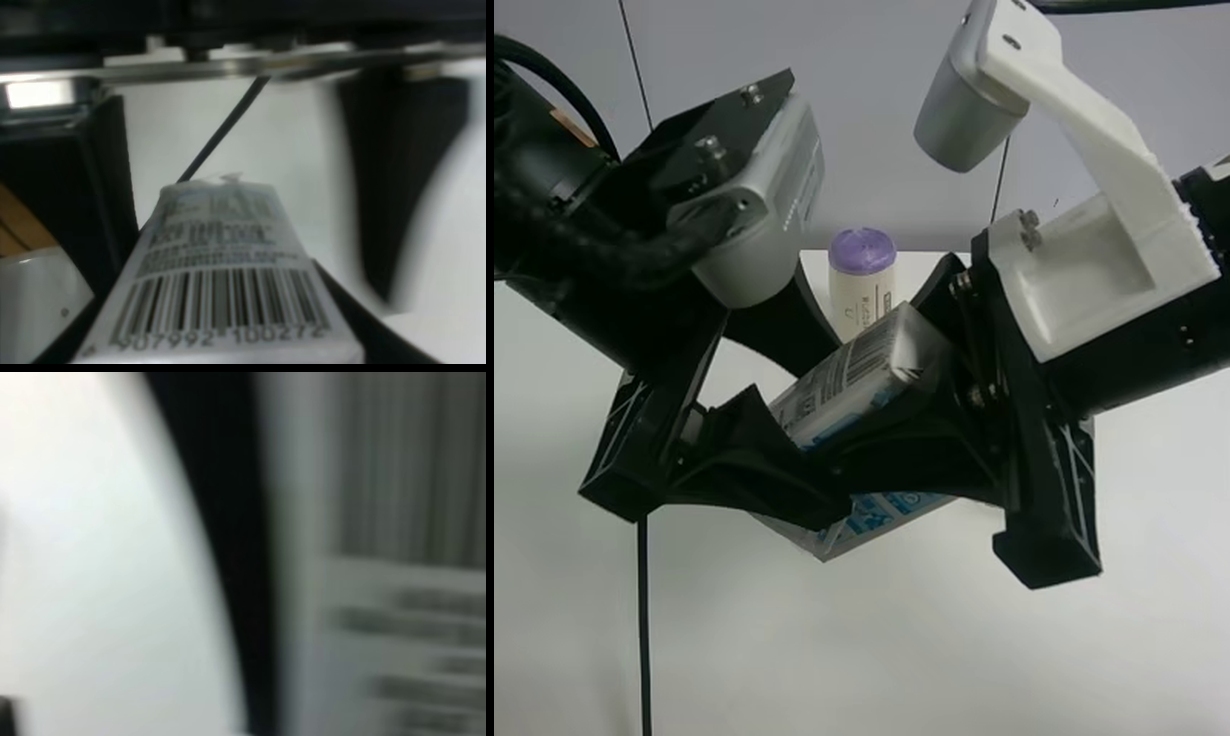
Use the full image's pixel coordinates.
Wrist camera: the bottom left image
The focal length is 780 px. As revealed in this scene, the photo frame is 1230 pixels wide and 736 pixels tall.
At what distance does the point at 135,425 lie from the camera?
39.1 centimetres

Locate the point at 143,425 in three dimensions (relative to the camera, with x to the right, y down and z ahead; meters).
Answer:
(-0.050, -0.064, 0.391)

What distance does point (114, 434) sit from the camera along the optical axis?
0.39 meters

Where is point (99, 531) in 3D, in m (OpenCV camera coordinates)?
(-0.067, -0.011, 0.368)

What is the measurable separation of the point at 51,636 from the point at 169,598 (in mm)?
54

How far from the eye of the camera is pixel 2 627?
1.133ft

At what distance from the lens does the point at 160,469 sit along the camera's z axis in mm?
383

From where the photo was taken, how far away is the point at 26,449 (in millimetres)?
379

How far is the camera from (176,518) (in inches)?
14.73

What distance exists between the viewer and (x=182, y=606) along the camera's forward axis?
1.174 feet

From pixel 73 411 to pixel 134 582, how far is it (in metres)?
0.09

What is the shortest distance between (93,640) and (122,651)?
1.3 centimetres

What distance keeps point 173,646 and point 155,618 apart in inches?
0.63

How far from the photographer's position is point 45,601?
352 mm
